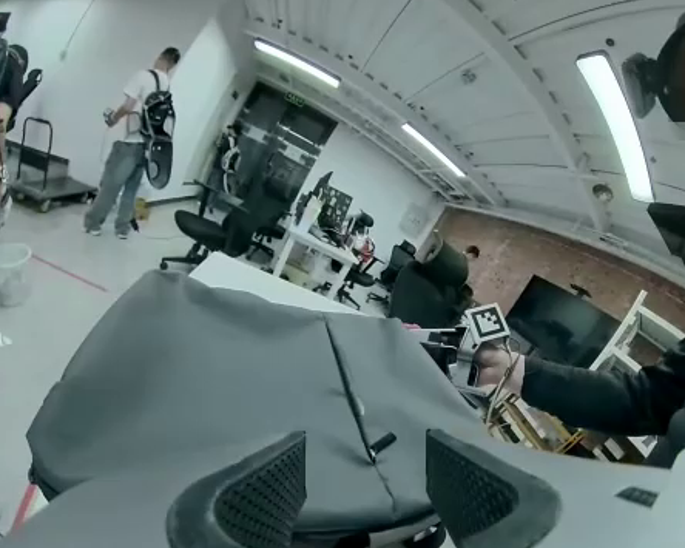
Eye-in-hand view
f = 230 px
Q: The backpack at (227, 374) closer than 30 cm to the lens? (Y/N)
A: Y
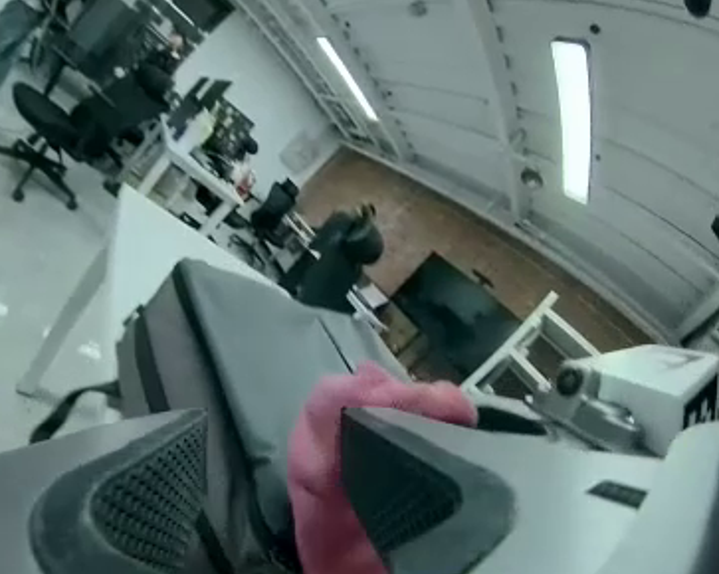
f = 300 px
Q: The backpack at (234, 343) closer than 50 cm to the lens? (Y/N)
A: Y
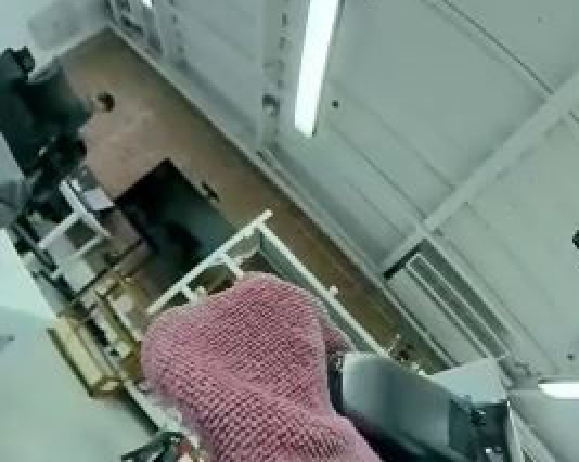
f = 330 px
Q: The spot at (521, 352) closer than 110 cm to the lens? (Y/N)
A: N
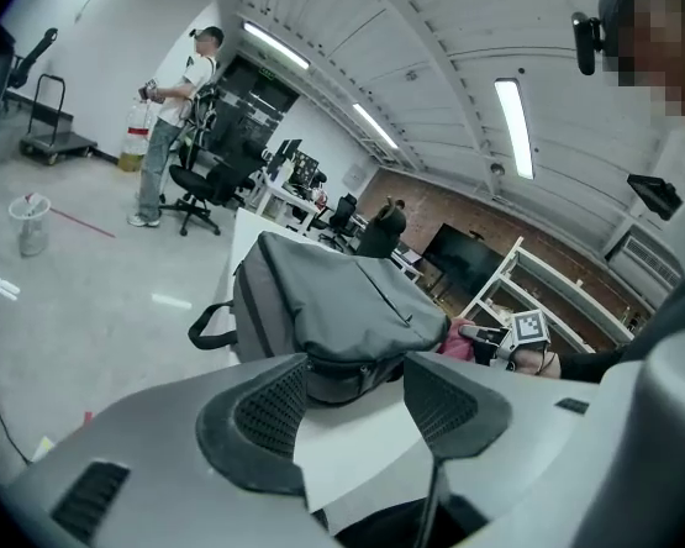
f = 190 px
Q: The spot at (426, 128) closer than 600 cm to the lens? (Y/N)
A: Y
